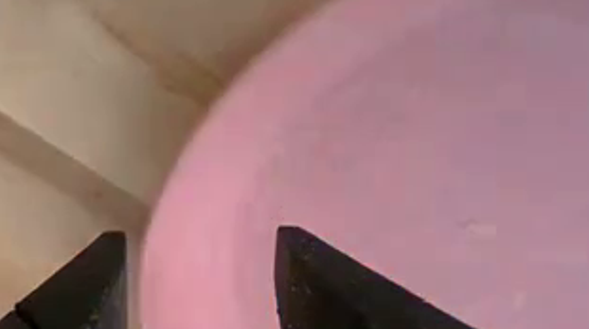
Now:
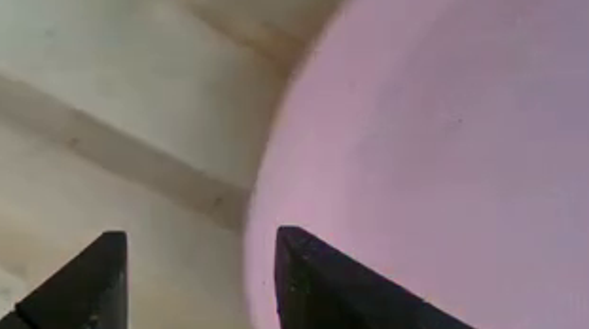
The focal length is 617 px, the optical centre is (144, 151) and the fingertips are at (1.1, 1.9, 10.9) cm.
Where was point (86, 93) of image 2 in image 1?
out of view
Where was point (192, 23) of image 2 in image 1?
[99, 32]
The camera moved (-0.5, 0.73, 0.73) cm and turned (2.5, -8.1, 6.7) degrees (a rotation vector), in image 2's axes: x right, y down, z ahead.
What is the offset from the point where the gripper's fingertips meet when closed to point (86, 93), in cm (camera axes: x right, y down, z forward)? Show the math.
In image 1: out of view, so can't triangulate
Depth ≈ 16.0 cm
Right of the camera = (x - centre x) × depth / focal length = (86 - 144) × 16.0 / 617 = -1.5 cm
Down from the camera = (y - centre y) × depth / focal length = (93 - 151) × 16.0 / 617 = -1.5 cm
From the fingertips = (right, down, depth) - fingertips = (-1.5, -1.5, 16.0) - (1.1, 1.9, 10.9) = (-2.6, -3.4, 5.1) cm
Between the fingers? no
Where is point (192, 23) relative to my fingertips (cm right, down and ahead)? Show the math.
In image 1: (99, 32)
Lens distortion: small
Corrected for the turn = (99, 32) rotated by (-2.5, 8.1, -6.7) degrees = (174, 61)
Shift in y = 61 - 23 = 38 px
Pixels from centre = 61 - 151 = -90 px
Depth = (focal length × move down - pixels from centre × move ahead) / shift = (617 × 0.73 - (-90) × 0.73) / 38 = (450.41 - (-65.7)) / 38 = 516.11 / 38 = 13.6 cm
Right of the camera = (x - centre x) × depth / focal length = (192 - 144) × 13.6 / 617 = 1.1 cm
Down from the camera = (y - centre y) × depth / focal length = (23 - 151) × 13.6 / 617 = -2.8 cm
From the fingertips = (right, down, depth) - fingertips = (1.1, -2.8, 13.6) - (1.1, 1.9, 10.9) = (0.0, -4.7, 2.7) cm
Between the fingers? no
